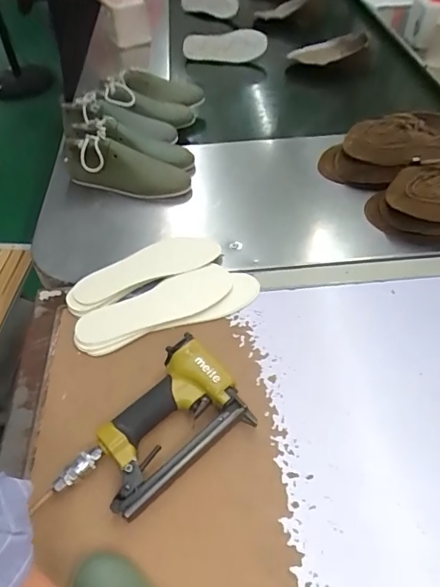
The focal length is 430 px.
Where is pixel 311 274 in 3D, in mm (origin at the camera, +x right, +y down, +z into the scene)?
(143, -30, 676)

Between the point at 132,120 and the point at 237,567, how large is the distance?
775 millimetres

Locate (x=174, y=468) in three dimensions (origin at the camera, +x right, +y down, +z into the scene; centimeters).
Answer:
(-5.0, 19.4, 48.2)

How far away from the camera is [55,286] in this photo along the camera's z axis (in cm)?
67.6

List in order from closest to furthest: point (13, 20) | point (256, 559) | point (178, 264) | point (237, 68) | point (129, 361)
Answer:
point (256, 559), point (129, 361), point (178, 264), point (237, 68), point (13, 20)

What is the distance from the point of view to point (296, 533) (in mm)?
456

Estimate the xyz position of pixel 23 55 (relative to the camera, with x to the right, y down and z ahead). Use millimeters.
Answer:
(-978, -1181, 2159)

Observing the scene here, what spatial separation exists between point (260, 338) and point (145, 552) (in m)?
0.29

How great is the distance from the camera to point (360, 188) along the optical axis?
799mm

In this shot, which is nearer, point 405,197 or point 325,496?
point 325,496

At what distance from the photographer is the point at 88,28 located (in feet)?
4.67

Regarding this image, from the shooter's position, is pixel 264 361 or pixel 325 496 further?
pixel 264 361

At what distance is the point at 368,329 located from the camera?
2.007ft

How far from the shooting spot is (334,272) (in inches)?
26.46

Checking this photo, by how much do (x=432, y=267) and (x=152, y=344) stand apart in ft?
1.46

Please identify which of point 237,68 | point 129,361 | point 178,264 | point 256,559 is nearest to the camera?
point 256,559

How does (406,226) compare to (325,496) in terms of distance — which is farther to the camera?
(406,226)

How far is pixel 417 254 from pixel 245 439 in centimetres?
41.2

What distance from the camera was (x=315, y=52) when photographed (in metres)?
0.90

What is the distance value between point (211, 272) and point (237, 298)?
0.215 ft

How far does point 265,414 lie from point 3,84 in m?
2.49

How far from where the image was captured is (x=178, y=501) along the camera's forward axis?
472 millimetres

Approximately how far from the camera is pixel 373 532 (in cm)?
45.9
